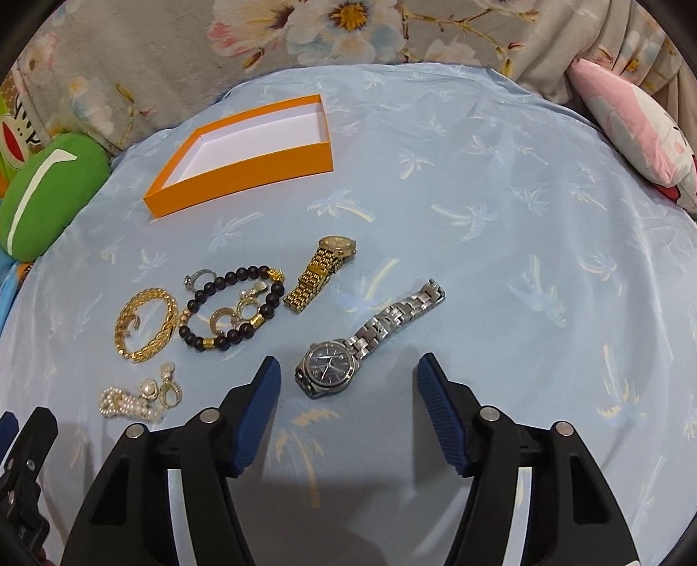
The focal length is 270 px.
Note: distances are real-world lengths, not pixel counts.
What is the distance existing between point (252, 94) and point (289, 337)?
465 millimetres

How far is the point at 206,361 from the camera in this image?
0.440ft

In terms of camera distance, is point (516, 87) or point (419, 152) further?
point (516, 87)

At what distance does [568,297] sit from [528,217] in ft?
0.257

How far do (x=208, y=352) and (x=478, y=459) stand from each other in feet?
0.462

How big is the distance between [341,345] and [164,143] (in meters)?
0.510

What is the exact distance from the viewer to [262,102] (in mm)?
376

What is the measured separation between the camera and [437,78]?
14.31 inches

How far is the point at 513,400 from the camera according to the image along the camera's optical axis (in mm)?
104

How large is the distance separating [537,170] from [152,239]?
0.410 metres

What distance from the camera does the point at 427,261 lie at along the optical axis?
162mm

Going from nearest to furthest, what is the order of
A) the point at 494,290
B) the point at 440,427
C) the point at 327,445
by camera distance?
the point at 440,427, the point at 327,445, the point at 494,290

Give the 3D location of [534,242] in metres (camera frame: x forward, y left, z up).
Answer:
(0.163, -0.134, 0.030)

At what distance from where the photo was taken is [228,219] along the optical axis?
215 millimetres

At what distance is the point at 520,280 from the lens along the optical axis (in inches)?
5.72

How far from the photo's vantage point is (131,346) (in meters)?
0.143

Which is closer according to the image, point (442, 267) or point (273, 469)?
point (273, 469)

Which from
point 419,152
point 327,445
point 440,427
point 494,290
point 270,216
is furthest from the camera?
point 419,152

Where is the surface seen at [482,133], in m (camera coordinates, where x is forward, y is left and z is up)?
(0.261, -0.156, 0.178)

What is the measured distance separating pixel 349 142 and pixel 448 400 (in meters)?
0.282

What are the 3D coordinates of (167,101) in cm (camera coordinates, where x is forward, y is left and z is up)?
(38.6, 37.8, 38.6)

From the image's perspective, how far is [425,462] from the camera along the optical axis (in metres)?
0.094

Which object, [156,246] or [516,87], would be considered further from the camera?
[516,87]
